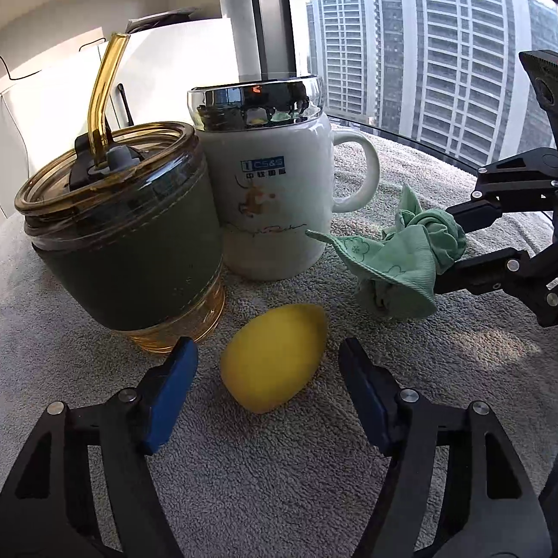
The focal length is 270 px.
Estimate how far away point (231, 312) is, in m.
0.16
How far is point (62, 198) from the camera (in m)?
0.06
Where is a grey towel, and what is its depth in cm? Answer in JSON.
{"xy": [289, 481], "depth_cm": 9.3}
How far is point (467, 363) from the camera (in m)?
0.12
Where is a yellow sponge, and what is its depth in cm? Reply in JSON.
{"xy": [272, 357], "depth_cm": 10.2}
